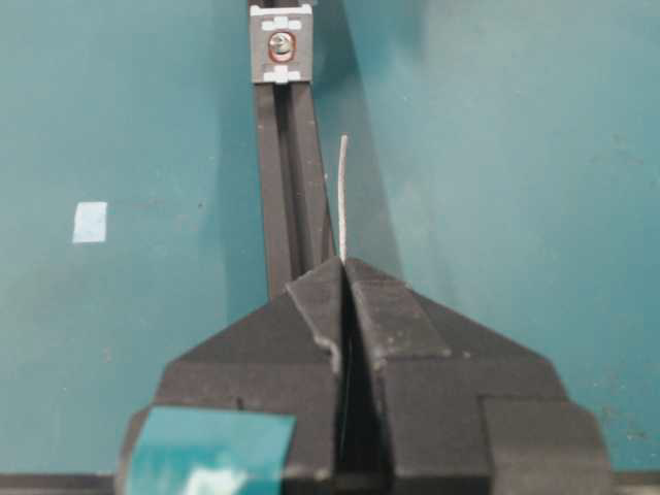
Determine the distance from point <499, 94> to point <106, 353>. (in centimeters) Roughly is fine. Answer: 19 cm
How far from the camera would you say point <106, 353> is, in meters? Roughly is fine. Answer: 0.20 m
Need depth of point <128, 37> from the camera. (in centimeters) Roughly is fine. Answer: 29 cm
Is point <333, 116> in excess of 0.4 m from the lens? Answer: no
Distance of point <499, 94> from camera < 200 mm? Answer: no
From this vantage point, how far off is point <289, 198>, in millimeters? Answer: 199 mm
